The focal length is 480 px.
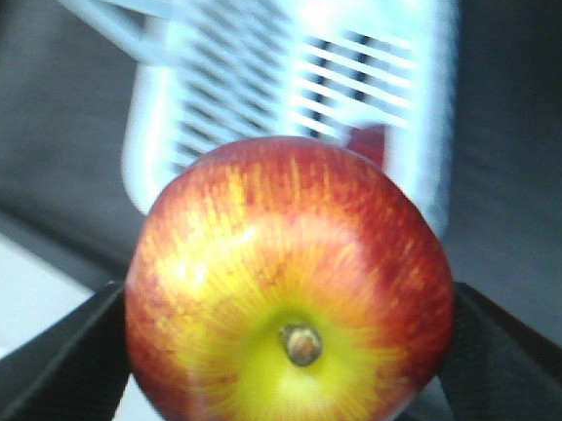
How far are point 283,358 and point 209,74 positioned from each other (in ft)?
1.018

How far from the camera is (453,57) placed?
403mm

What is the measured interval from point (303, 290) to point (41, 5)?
807 millimetres

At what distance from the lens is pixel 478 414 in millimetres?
99

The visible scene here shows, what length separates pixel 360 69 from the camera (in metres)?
0.435

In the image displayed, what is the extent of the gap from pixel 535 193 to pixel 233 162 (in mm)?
308

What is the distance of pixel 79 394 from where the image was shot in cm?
9.0

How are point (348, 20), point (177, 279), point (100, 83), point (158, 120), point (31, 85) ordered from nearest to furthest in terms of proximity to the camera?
1. point (177, 279)
2. point (158, 120)
3. point (348, 20)
4. point (100, 83)
5. point (31, 85)

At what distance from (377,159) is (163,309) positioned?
0.863 ft

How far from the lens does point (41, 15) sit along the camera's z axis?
0.730 metres

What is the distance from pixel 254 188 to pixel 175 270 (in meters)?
0.023

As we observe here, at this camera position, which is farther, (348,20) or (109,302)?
(348,20)

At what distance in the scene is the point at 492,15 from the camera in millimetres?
398

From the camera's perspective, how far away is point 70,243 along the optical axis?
1.775 ft

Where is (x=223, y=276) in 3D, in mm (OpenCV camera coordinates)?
(-11, 13, 94)

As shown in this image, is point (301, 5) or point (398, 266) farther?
point (301, 5)

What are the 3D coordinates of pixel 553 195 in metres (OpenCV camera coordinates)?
(0.192, -0.011, 0.342)

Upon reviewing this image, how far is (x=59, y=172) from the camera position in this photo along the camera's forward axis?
0.621m

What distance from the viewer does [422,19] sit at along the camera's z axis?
0.835ft

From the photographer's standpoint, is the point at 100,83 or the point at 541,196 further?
the point at 100,83

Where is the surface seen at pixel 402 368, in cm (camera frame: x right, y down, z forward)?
(2.5, 3.2, 10.0)

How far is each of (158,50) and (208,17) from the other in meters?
0.059

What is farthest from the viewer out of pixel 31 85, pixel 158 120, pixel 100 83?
pixel 31 85
